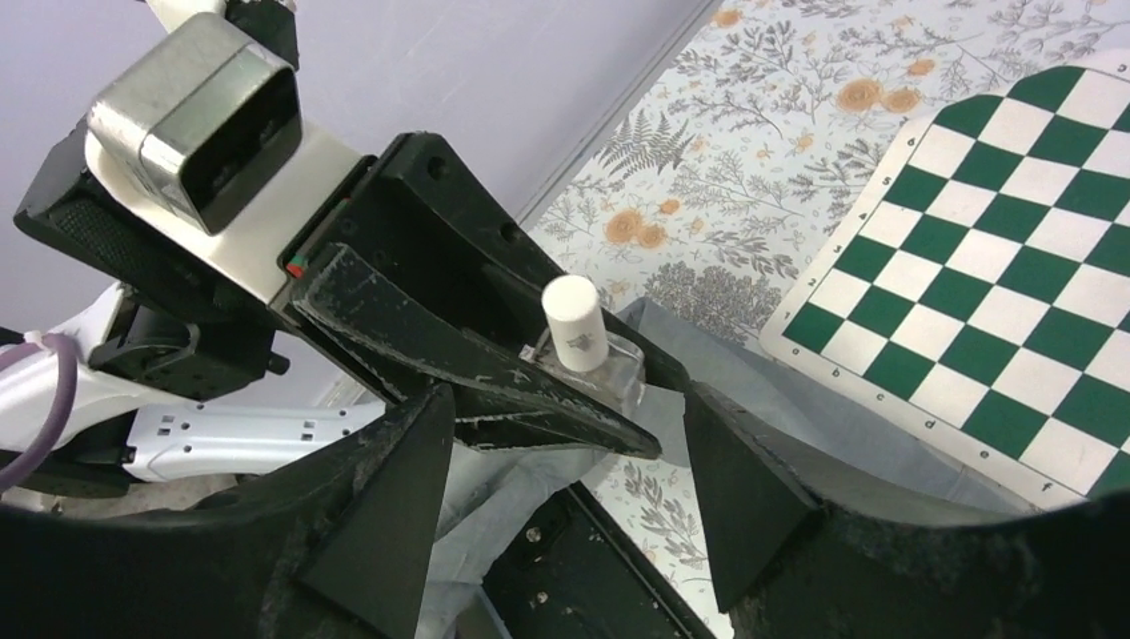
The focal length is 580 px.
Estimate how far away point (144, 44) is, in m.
0.50
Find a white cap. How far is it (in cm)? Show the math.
Location: (570, 298)
Edge pixels: (551, 331), (602, 316)
Apparent size = √((602 - 551)² + (331 - 316)²) = 53 px
True size ≈ 1.5 cm
Depth = focal length × true size / apparent size = 580 × 1.5 / 53 = 16.4 cm
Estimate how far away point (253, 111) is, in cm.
14.1
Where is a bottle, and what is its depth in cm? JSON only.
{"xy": [582, 353], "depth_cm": 17.2}
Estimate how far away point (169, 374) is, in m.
0.28
